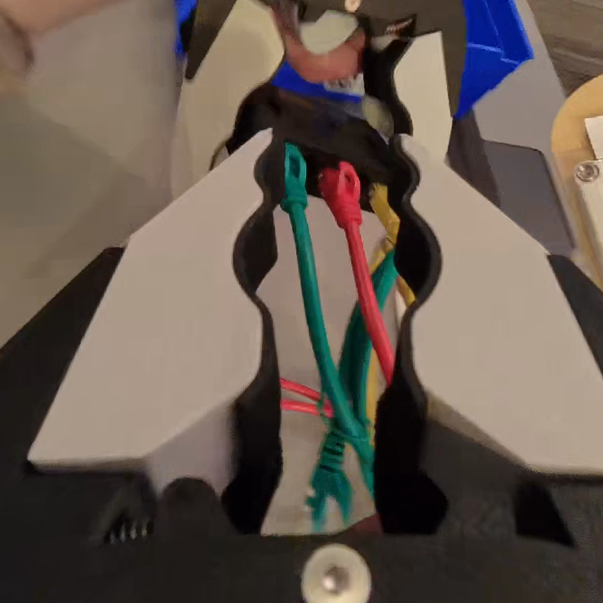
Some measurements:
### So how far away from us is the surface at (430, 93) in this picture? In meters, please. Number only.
0.237

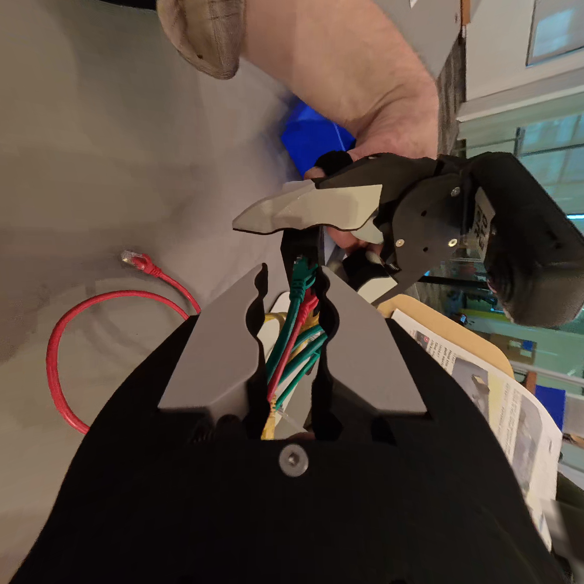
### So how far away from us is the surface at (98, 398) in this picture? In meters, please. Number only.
0.246

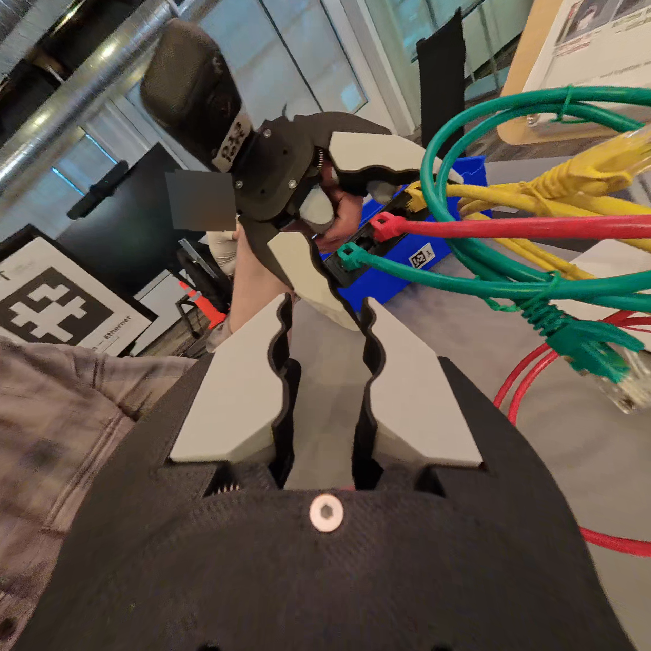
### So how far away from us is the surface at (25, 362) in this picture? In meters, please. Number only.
0.288

